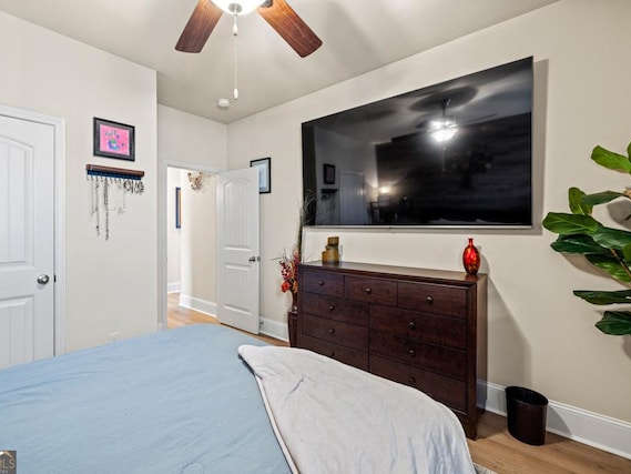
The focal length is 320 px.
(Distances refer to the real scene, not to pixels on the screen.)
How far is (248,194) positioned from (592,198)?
3.16 m

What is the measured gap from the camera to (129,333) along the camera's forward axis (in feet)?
8.93

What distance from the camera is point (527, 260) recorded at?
2.23m

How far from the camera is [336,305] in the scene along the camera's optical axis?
260cm

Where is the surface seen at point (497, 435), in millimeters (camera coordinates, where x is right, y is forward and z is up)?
(1151, 2088, -1263)

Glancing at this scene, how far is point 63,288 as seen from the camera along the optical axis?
7.64ft

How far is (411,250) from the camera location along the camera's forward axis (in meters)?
2.73

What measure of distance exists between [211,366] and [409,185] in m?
2.02

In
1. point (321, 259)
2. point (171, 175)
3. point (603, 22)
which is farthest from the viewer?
point (171, 175)

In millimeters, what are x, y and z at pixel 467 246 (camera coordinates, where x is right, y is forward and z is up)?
(1083, 2343, -72)

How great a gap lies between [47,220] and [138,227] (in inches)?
25.9

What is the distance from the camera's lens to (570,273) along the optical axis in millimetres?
2099

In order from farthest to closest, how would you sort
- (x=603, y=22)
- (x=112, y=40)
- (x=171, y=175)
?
(x=171, y=175) → (x=112, y=40) → (x=603, y=22)

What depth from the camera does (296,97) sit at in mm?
3492

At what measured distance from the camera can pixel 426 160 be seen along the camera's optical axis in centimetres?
255

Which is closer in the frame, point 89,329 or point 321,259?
point 89,329

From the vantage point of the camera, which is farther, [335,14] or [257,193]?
[257,193]

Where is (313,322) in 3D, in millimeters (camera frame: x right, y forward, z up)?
(-25, 2756, -737)

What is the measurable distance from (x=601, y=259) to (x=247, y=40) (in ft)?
8.88

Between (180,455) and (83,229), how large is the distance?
227cm

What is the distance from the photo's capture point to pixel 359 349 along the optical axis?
97.2 inches

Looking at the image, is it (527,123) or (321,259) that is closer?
(527,123)

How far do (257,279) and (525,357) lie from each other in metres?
2.70
